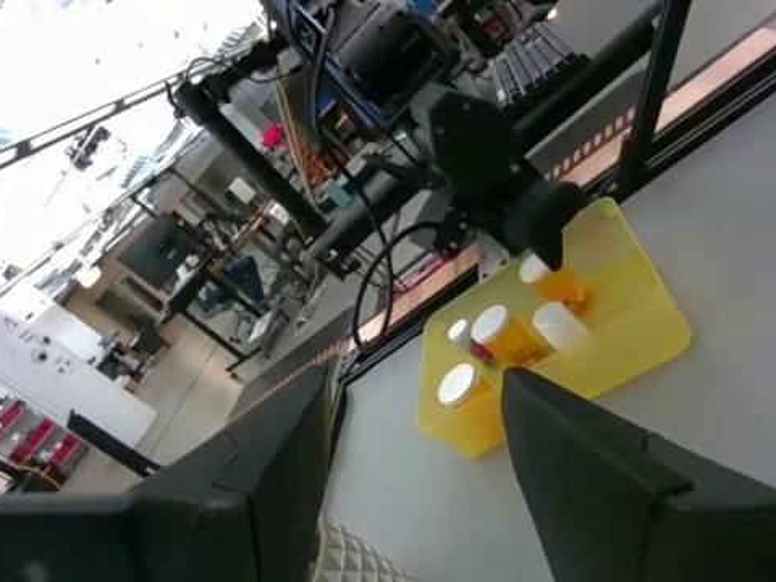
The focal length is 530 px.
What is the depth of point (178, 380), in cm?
510.8
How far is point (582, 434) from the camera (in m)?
0.07
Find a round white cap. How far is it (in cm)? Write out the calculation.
Location: (458, 382)
Opposite edges: (445, 405), (470, 363)
Size in the image = √((470 − 445)² + (405 − 363)²) = 49 px
Actual size ≈ 4.8 cm
Distance from the camera = focal length × actual size / size in the image = 530 × 4.8 / 49 = 51.9 cm
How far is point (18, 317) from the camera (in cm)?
463.5
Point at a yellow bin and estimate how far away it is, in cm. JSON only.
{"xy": [631, 316], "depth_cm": 39.3}
